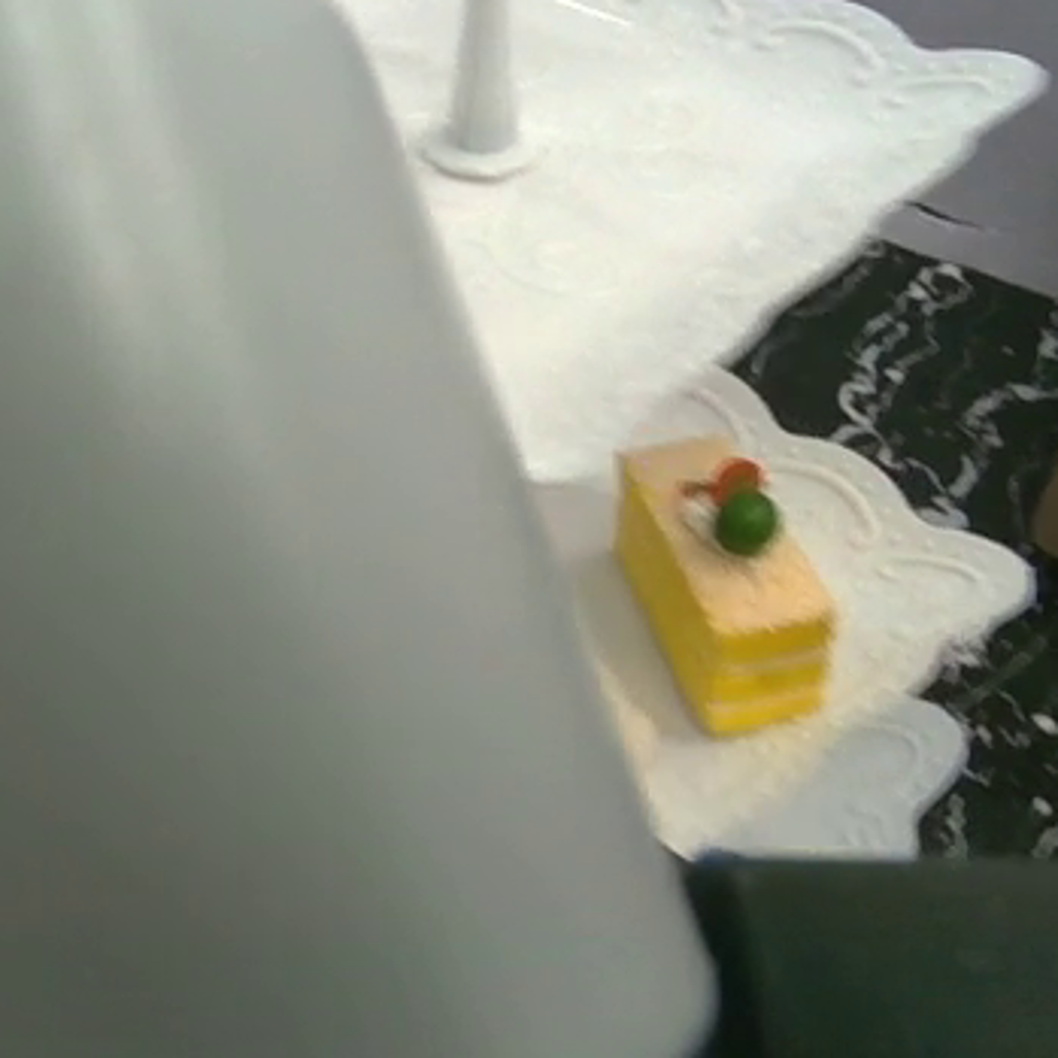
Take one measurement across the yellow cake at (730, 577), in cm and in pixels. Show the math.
Real span ≈ 3.6 cm
Edges: (648, 617), (795, 546)
Span in the image = √((795 − 648)² + (617 − 546)²) = 163 px
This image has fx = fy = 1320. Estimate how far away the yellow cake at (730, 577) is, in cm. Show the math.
Distance = focal length × real span / span in the image = 1320 × 3.6 / 163 = 29.2 cm
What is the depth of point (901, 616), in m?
0.306
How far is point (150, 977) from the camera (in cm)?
6.1
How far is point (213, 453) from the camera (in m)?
0.068
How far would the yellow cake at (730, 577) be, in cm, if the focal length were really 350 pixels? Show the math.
Distance = focal length × real span / span in the image = 350 × 3.6 / 163 = 7.7 cm
